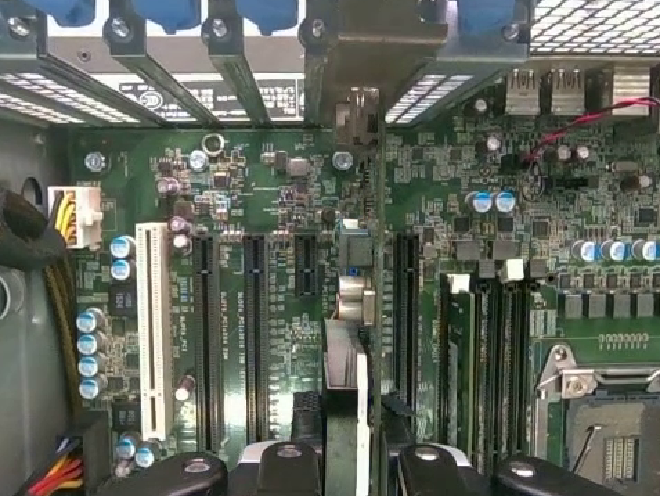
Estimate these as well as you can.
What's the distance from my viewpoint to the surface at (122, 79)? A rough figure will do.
That's 0.14 metres.

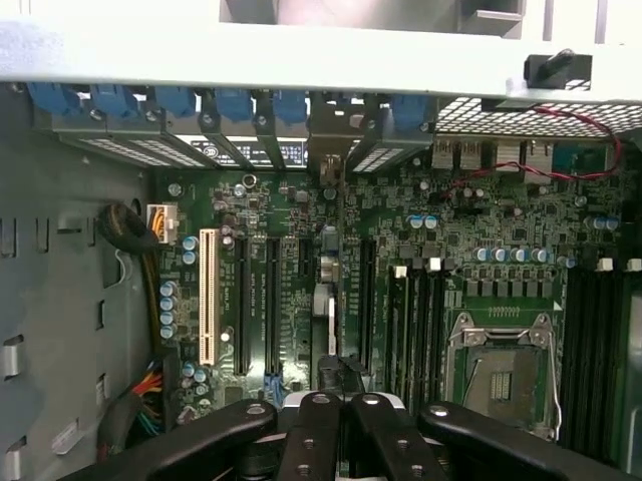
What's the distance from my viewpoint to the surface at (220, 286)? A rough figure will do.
That's 0.26 metres.

